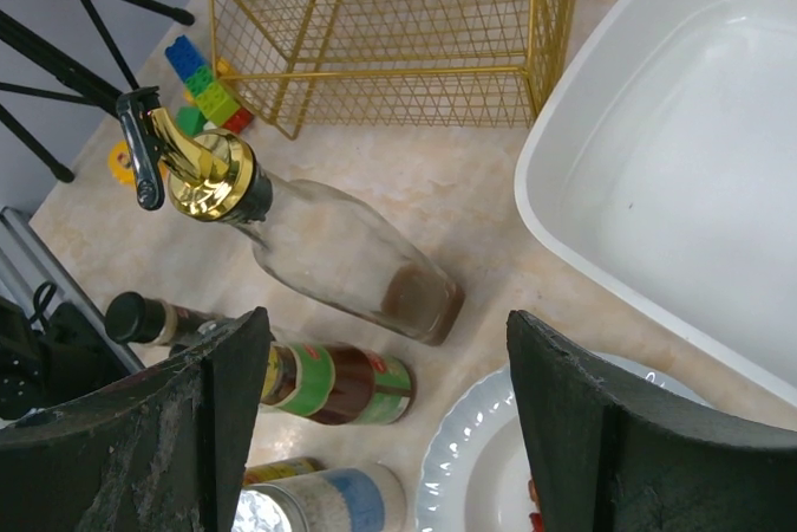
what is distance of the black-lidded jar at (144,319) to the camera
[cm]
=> Approx. 39.2 cm.
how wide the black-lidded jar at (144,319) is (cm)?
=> Approx. 3.4 cm.
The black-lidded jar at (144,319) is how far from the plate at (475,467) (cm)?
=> Approx. 26.9 cm.
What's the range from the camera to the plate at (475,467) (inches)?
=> Approx. 13.4 in.
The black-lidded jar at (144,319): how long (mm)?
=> Approx. 80 mm.
